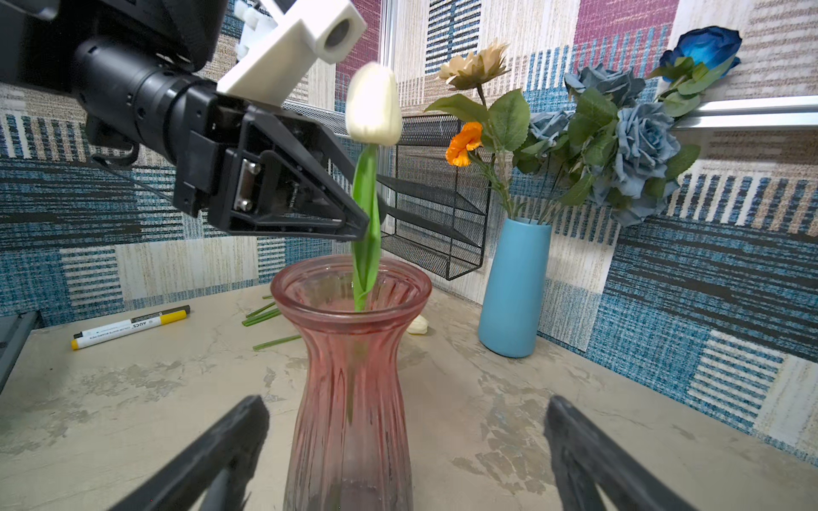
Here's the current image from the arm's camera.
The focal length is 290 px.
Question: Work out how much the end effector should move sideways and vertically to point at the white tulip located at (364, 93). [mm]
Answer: 21 millimetres to the left and 90 millimetres up, roughly.

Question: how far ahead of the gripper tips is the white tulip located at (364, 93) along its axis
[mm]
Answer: Estimated 131 millimetres.

